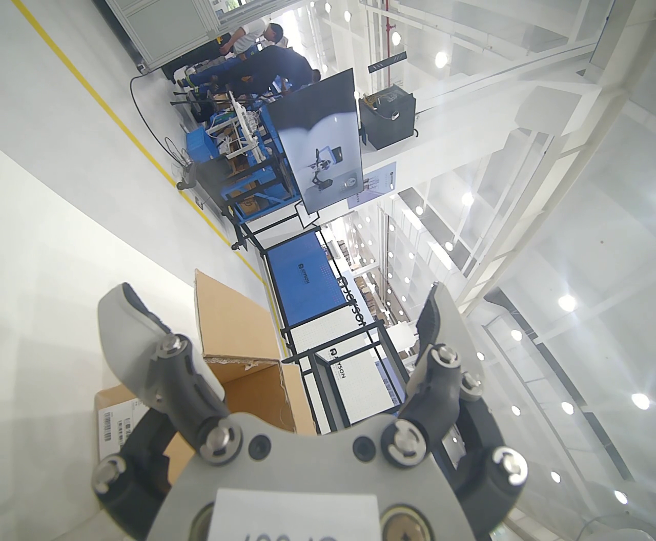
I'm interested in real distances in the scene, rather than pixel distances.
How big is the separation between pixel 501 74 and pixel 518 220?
3467 millimetres

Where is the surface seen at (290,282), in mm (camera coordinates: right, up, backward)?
(-361, -110, -3826)

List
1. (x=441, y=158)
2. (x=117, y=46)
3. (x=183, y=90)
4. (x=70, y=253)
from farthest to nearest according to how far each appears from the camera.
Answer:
1. (x=441, y=158)
2. (x=183, y=90)
3. (x=117, y=46)
4. (x=70, y=253)

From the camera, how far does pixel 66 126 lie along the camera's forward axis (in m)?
1.184

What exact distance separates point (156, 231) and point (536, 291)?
9665 millimetres

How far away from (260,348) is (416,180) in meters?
4.401

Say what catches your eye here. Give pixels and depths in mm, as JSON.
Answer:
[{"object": "box", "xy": [241, 333], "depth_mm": 419}]

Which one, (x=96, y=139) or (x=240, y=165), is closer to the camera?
(x=96, y=139)

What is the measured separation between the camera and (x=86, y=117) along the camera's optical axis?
1.365m

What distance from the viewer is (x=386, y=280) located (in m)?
8.694

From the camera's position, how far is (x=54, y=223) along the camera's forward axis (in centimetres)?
32.8

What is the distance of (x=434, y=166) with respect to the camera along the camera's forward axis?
3.952 metres

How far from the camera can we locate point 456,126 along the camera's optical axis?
3.479m

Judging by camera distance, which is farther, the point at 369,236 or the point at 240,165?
the point at 369,236

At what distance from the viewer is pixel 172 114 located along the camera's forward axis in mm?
2804

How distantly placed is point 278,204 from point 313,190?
746 millimetres

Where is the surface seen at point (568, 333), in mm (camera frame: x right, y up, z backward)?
(7206, -1644, -6445)

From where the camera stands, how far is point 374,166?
3538mm
